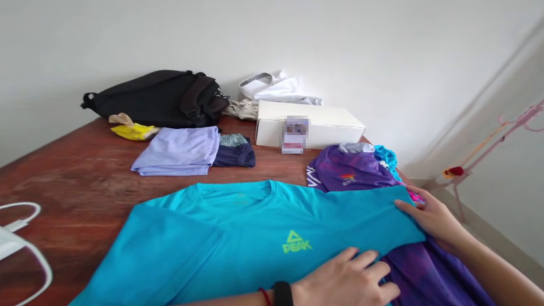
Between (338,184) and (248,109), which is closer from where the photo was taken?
(338,184)

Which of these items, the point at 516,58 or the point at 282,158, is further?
the point at 516,58

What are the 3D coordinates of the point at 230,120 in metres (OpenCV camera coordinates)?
(-0.170, -0.178, 0.863)

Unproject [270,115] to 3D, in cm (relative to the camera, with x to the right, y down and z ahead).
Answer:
(-0.3, -15.4, 62.3)

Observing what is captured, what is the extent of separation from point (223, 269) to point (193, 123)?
506 mm

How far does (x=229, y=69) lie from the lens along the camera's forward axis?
101.4 cm

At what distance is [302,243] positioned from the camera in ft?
1.260

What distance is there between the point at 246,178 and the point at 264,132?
20.6 cm

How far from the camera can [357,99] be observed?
1.122 meters

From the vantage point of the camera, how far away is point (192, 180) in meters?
0.514

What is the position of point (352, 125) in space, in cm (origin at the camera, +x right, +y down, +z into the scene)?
(25.7, -11.6, 63.4)

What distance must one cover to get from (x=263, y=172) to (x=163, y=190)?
0.758 ft

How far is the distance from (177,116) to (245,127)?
0.783 ft

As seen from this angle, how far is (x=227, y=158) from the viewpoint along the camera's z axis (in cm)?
56.4

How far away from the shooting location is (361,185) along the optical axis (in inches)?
19.48

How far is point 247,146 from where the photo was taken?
631mm

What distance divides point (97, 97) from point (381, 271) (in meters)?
0.938

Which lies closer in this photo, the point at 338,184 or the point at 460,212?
the point at 338,184

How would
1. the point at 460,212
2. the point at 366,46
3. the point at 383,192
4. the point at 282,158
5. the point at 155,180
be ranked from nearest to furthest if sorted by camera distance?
the point at 383,192
the point at 155,180
the point at 282,158
the point at 366,46
the point at 460,212

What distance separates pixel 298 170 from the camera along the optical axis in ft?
1.883

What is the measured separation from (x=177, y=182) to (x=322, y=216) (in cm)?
34.3

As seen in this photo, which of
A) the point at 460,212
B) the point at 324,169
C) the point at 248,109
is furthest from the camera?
the point at 460,212

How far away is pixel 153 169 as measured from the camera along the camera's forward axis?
20.25 inches
